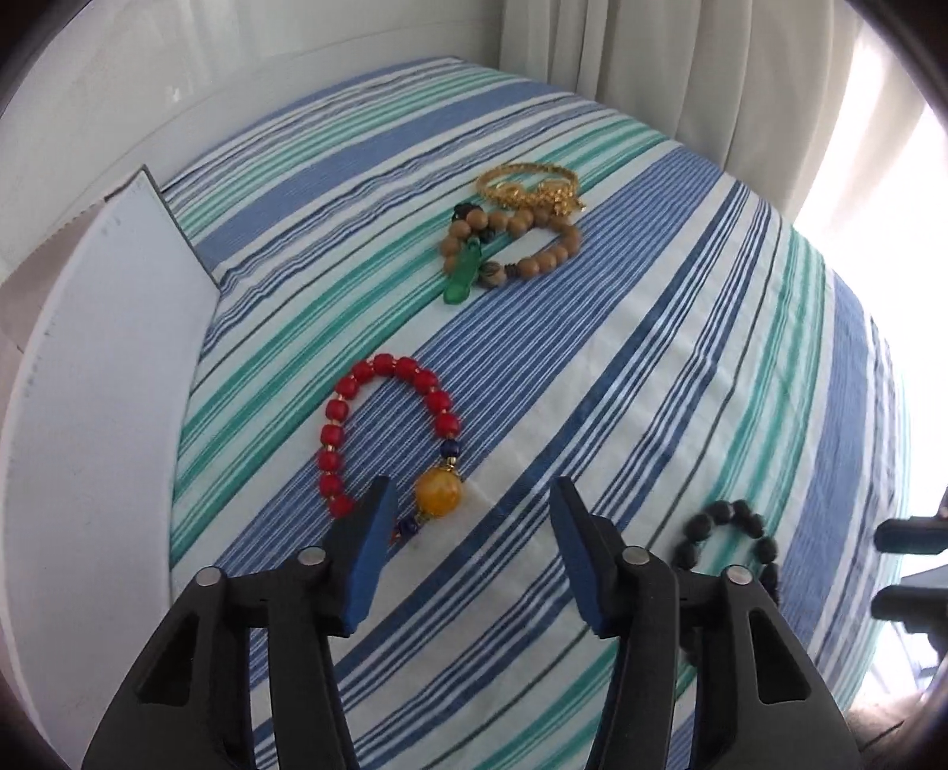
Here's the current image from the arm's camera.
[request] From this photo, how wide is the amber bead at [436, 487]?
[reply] About 0.017 meters.
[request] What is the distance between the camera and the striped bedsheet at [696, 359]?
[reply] Somewhere near 0.162 meters.
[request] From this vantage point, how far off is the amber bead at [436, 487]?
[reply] It's 0.124 meters away.
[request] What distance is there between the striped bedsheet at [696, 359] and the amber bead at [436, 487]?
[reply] The distance is about 0.141 meters.
